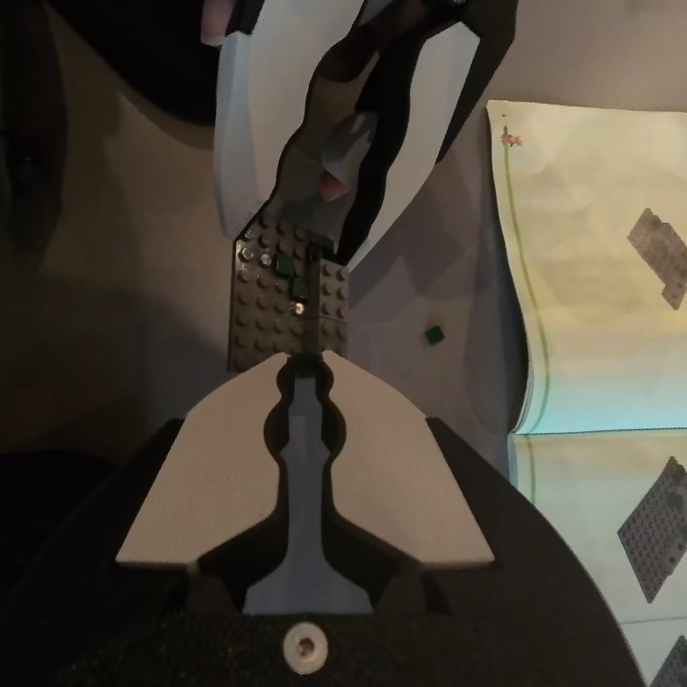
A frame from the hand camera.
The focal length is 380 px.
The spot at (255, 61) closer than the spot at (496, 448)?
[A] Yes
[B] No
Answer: [A]
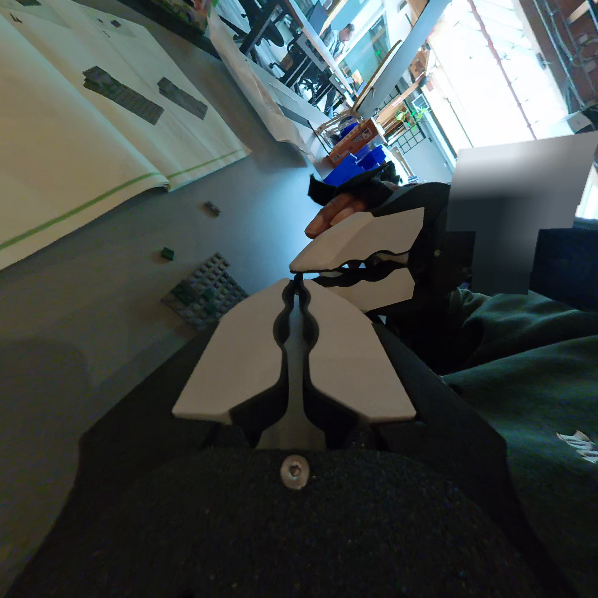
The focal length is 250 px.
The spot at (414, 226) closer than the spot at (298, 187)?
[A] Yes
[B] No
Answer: [A]
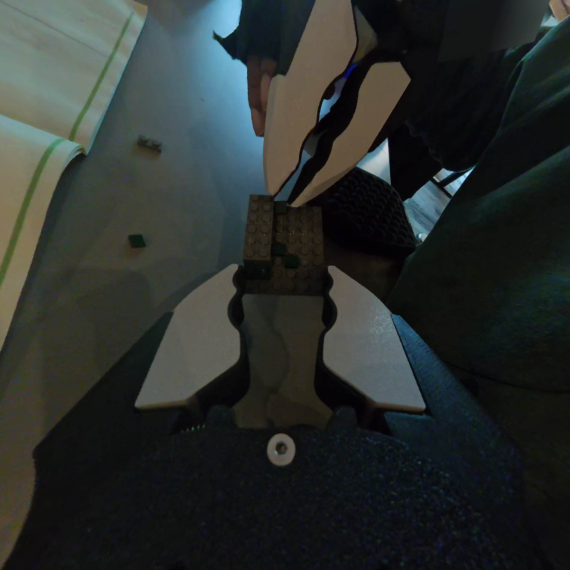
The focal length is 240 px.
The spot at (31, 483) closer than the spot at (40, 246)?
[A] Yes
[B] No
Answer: [A]
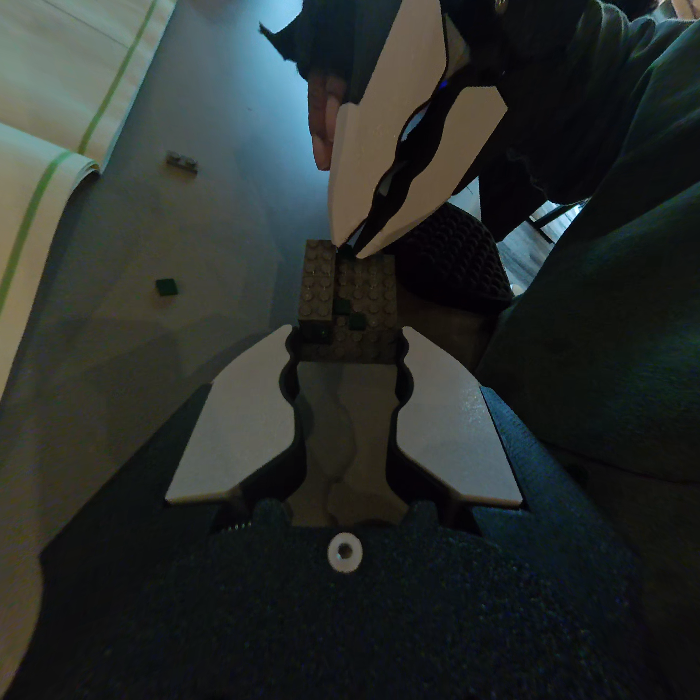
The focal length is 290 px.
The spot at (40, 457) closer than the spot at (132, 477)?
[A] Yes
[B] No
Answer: [B]
